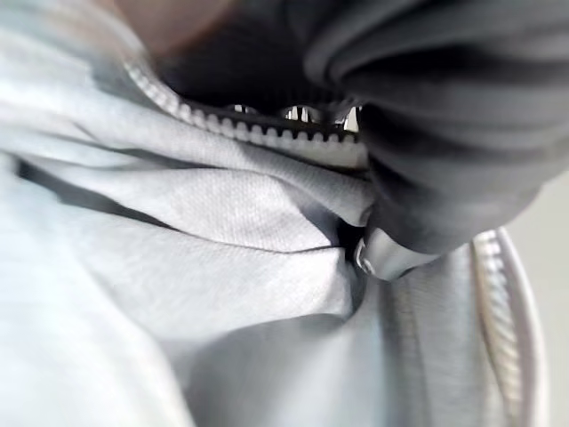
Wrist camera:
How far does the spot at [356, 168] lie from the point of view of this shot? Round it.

Approx. 4 inches.

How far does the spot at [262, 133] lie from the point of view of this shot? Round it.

Approx. 4 inches.

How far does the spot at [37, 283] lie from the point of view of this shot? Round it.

Approx. 5 inches.

